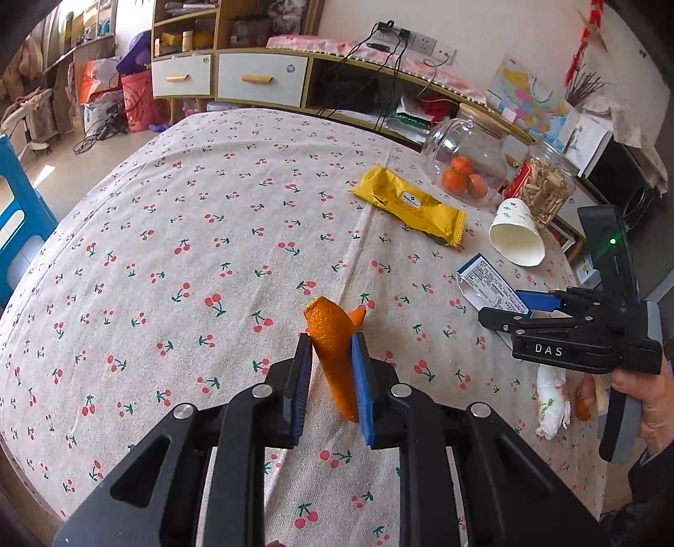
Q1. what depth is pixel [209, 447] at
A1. The camera is 6.1 cm from pixel [209, 447].

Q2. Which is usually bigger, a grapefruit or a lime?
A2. A grapefruit

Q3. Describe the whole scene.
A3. A large table with a pale cherry-print cloth fills most of a home interior, with a yellow packet, a paper cup, jars and a few other small things on it. Two black grippers are in view, one at the bottom and one held by a hand at the right. Behind the table are a low cabinet with white drawers, some cables and wall sockets, and there is part of a blue stool at the left.

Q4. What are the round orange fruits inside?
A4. A clear jar

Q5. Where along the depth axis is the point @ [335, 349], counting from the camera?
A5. The camera is 11.8 cm from the point @ [335, 349].

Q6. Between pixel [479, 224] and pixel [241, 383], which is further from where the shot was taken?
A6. pixel [479, 224]

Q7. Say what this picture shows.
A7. A black gripper is at an orange, carrot-shaped object on a table with a cherry-patterned cloth, while a hand holds another gripper at the right.

